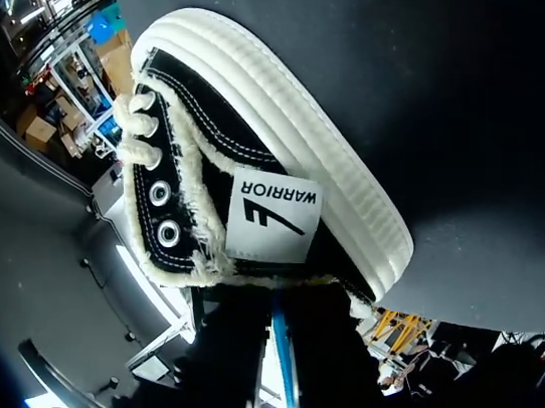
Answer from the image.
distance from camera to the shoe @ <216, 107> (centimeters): 9
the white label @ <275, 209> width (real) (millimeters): 33
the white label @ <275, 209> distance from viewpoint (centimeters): 8
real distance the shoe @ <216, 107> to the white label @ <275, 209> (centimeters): 5
